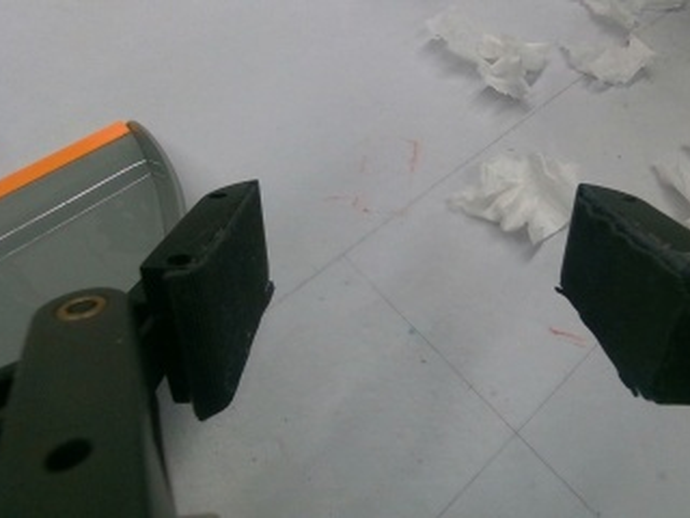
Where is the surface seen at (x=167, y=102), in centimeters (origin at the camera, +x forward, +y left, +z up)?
(24.0, 8.7, 7.7)

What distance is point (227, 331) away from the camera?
8.7 cm

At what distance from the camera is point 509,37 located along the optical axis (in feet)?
0.795

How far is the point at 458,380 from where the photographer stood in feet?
0.529

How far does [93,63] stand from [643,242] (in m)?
0.275

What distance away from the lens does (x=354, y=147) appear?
0.218 meters

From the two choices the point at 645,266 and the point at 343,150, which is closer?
the point at 645,266

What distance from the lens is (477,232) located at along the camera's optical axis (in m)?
0.191

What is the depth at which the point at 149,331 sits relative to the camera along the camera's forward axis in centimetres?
7.9

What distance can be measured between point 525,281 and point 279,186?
0.112m

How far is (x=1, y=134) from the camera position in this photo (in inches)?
9.22

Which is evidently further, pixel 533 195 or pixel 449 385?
pixel 533 195

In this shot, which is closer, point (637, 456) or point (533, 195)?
point (637, 456)

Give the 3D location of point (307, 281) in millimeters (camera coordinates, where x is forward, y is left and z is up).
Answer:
(185, 14, -9)

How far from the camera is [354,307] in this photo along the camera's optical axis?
0.178 meters

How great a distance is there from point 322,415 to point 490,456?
0.187 ft

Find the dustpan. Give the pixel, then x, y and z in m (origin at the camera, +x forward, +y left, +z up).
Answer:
(37, 236), at (0.203, 0.125, 0.009)
